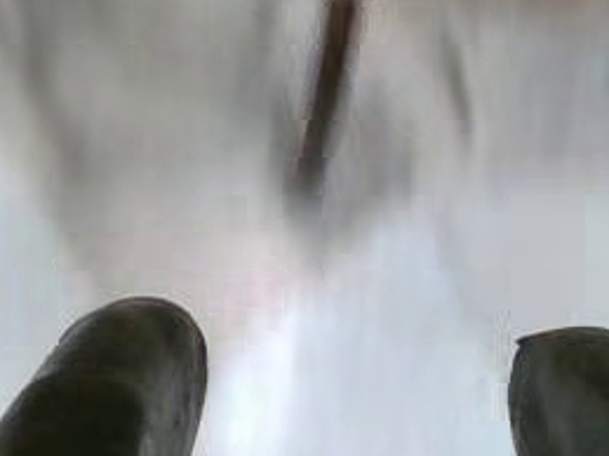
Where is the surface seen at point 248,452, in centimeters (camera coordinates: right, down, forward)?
(-3.8, 14.8, 62.1)

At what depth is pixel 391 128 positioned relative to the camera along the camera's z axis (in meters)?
0.657

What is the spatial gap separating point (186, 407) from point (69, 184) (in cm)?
55.2

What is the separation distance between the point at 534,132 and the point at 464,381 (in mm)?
182

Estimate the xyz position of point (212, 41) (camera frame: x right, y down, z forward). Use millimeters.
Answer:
(-62, -125, 646)

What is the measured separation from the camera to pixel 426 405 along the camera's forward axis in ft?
2.100

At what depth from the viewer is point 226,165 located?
638 millimetres

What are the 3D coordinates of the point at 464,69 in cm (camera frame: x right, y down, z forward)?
(11.0, -11.0, 67.2)

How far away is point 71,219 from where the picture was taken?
62.2 cm

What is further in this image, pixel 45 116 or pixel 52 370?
pixel 45 116

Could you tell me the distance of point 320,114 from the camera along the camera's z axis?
2.098 feet

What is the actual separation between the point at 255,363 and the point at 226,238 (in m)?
0.085

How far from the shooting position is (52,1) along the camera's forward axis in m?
0.637

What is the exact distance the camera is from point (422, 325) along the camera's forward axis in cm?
64.6

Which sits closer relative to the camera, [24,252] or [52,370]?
[52,370]

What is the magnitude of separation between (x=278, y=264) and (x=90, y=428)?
568 mm

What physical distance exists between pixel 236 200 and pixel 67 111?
12.6cm

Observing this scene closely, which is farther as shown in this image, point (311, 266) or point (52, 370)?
point (311, 266)

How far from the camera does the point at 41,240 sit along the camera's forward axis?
61.7 centimetres

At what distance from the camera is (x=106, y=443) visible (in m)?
0.067

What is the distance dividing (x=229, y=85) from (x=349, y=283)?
0.155 meters
